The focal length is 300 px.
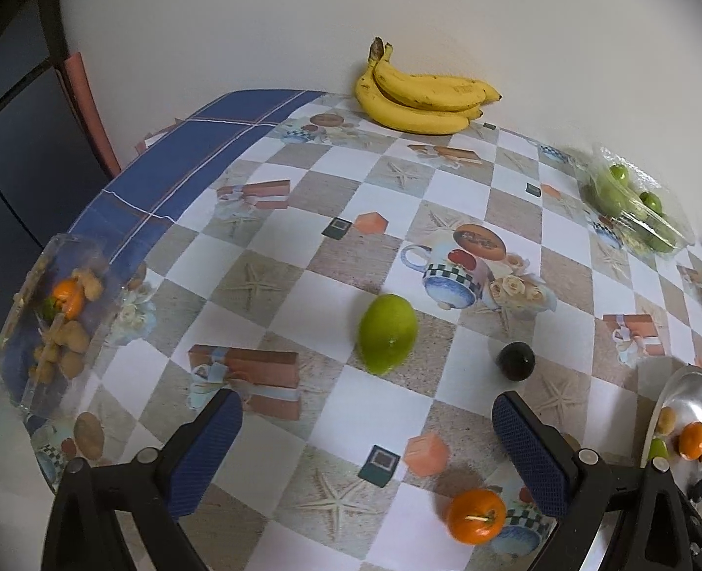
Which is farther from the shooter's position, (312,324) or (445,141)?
(445,141)

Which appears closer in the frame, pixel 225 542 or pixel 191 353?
pixel 225 542

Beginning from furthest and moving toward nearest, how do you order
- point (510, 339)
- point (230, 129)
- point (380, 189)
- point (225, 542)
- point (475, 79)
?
point (230, 129), point (475, 79), point (380, 189), point (510, 339), point (225, 542)

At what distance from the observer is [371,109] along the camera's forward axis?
1.240ft

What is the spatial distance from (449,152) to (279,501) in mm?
412

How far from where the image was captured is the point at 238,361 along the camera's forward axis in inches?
8.38

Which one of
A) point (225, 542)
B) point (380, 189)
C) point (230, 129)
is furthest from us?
point (230, 129)

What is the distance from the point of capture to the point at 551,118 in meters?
0.351

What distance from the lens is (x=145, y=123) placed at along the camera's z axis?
2.405 feet

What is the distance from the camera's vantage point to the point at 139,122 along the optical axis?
2.430 feet

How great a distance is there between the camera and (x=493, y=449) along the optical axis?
6.64 inches

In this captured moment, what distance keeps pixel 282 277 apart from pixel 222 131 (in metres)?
0.345

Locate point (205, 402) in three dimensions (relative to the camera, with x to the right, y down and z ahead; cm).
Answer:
(-11.0, 8.5, 19.5)

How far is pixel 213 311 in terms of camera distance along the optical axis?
0.238m

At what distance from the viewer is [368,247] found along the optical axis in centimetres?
26.6

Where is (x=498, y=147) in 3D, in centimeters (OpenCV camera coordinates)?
(21.0, -20.4, 36.9)

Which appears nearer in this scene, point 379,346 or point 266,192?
point 379,346

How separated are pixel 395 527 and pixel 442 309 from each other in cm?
16.6

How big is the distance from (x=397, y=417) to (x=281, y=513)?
10.3 centimetres

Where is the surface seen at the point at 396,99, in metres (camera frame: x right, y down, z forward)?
(0.060, -0.263, 0.366)

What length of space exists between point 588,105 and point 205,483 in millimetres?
582

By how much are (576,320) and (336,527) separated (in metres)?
0.258

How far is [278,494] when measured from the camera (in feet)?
0.524
